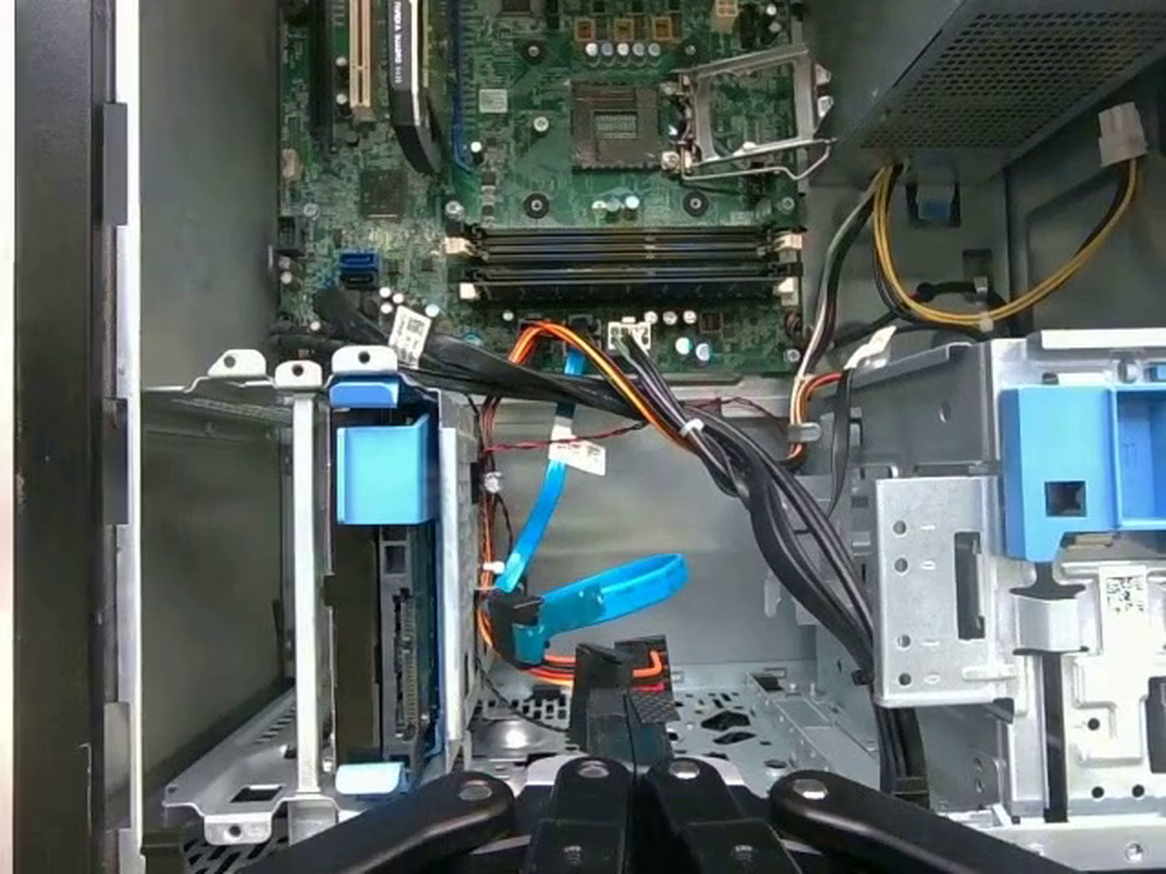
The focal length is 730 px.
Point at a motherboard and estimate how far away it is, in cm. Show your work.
Pixel: (483, 177)
Edges: (281, 188), (797, 188)
Size in the image = 797 - 281 = 516 px
True size ≈ 24.1 cm
Distance from the camera = focal length * true size / size in the image = 730 * 24.1 / 516 = 34.1 cm
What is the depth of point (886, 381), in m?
0.254
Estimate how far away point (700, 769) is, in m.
0.115
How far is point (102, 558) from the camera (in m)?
0.178
